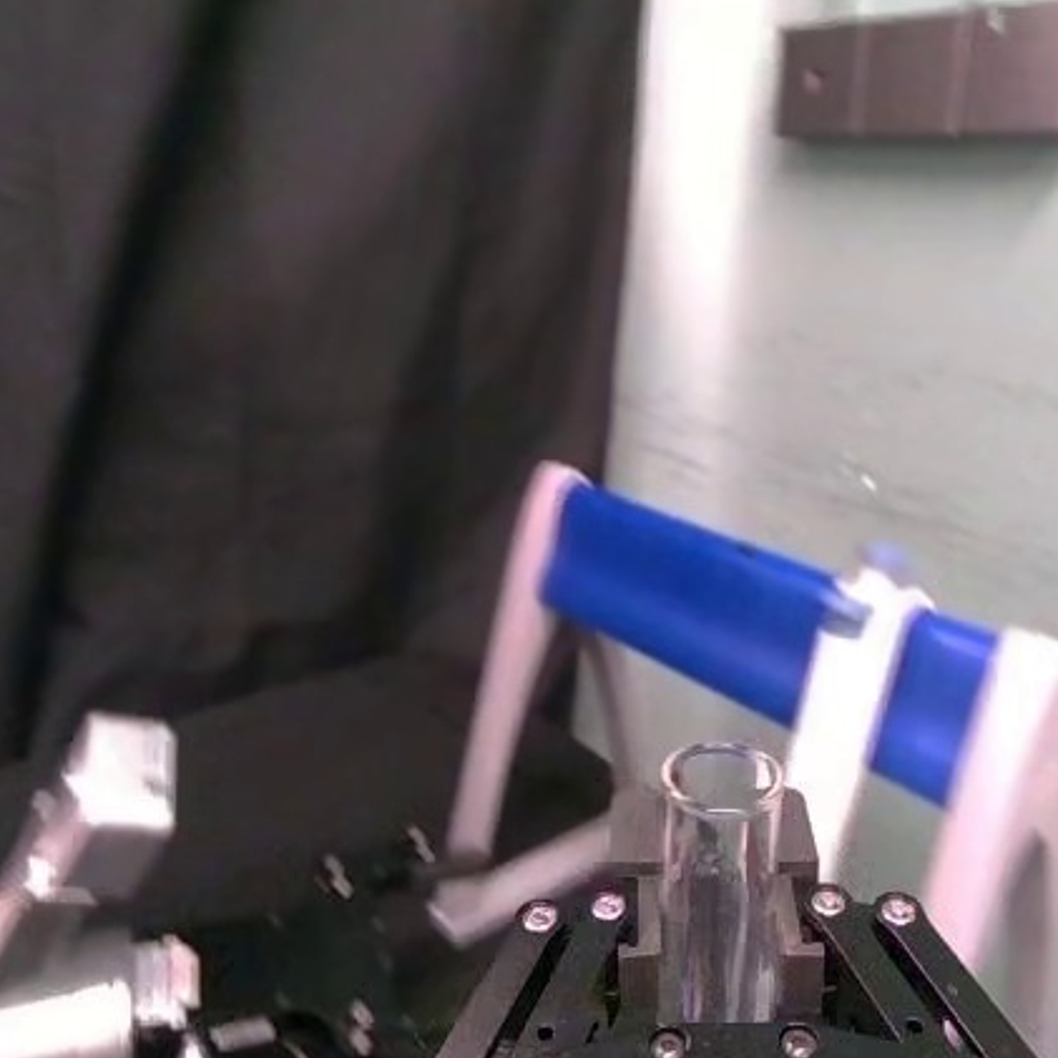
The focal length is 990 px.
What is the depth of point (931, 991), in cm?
12.0
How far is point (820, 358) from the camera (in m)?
0.916
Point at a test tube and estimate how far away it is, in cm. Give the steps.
Pixel: (740, 933)
Edges: (663, 881), (771, 882)
Size in pixels = √((771 − 663)² + (882 − 881)²) = 108 px
Real size ≈ 1.5 cm
Depth = focal length × real size ÷ size in pixels = 990 × 1.5 ÷ 108 = 13.8 cm
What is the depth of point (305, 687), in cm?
86.5
